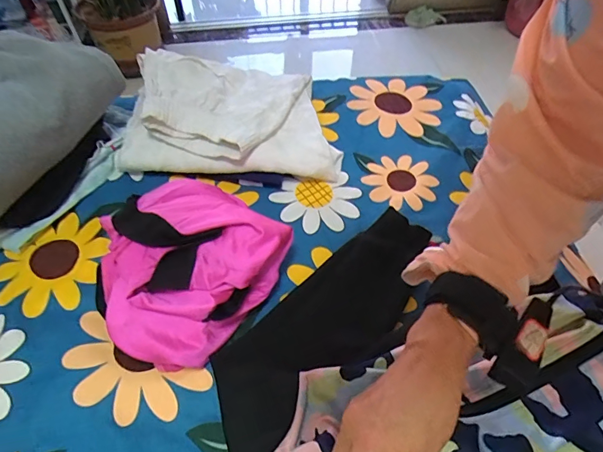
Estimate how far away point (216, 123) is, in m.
0.566
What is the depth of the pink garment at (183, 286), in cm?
46.6
